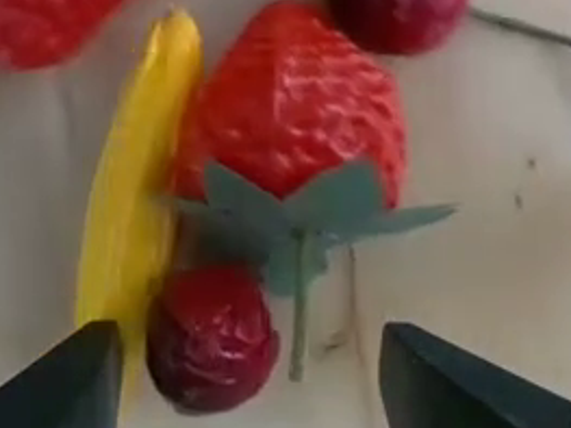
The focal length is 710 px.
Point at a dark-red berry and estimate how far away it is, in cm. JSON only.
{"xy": [213, 337], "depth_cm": 9.8}
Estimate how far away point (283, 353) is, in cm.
12.0
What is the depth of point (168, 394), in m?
0.102
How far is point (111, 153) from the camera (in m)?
0.100
